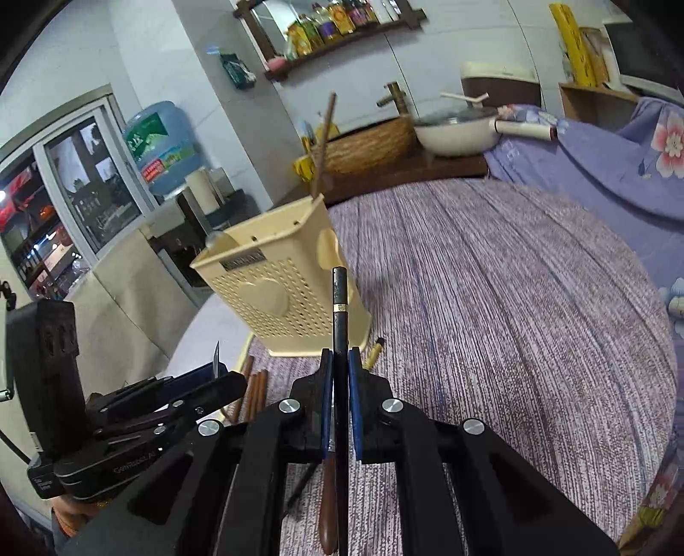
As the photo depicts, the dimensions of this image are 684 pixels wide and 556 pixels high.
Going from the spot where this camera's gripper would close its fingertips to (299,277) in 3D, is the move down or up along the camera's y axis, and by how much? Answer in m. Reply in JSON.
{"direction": "up", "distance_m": 0.045}

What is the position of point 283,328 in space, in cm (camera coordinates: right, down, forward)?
(-6.2, 4.3, 27.5)

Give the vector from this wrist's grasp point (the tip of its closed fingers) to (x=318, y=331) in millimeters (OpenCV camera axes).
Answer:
(-25, 7, 133)

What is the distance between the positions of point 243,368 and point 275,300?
0.148m

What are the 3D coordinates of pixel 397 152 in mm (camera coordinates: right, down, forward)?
(176, -432, 745)

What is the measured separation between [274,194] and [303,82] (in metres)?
0.583

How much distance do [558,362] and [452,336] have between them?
11.1cm

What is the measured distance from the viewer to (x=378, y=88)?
2.870 ft

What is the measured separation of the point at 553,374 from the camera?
15.9 cm

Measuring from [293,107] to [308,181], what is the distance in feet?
1.337

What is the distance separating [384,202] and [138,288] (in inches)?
41.00

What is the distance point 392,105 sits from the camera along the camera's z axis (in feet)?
2.986

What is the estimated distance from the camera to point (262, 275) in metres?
0.221

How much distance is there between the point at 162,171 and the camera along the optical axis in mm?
755

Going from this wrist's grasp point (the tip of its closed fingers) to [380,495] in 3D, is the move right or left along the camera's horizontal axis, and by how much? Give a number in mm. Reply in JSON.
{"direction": "right", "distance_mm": 28}

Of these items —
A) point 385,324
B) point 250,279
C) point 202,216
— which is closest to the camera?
point 250,279

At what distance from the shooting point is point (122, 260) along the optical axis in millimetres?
820

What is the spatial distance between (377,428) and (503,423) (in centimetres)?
15.4

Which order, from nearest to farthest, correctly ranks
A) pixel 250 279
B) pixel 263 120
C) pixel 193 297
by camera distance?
pixel 250 279 < pixel 263 120 < pixel 193 297

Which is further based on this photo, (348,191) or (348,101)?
(348,101)

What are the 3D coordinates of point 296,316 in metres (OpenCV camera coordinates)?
(-0.044, 0.027, 0.254)

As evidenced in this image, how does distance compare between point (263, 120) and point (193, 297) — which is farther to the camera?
point (193, 297)

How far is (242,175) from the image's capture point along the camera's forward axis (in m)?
0.941

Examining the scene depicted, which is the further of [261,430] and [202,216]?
[202,216]

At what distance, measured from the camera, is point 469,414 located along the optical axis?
17.5cm

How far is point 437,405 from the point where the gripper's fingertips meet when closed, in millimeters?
118

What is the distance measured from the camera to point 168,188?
2.721 ft
